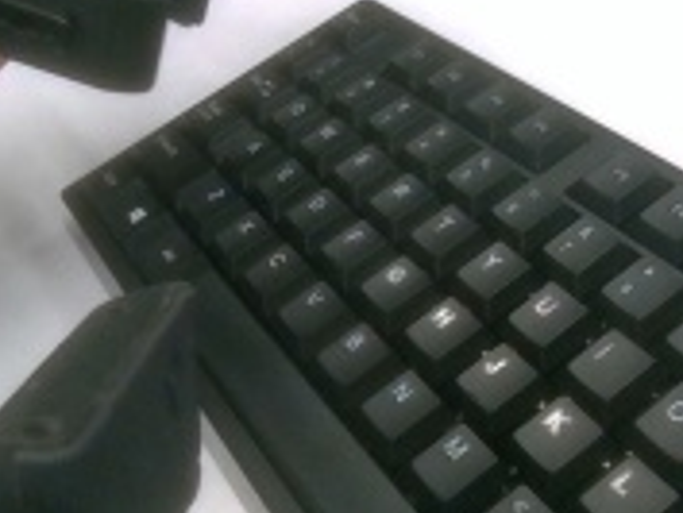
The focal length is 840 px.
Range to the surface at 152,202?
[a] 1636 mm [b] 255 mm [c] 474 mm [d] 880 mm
[b] 255 mm
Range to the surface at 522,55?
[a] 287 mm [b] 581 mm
[a] 287 mm
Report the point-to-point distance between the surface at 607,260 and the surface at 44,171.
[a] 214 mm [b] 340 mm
[a] 214 mm
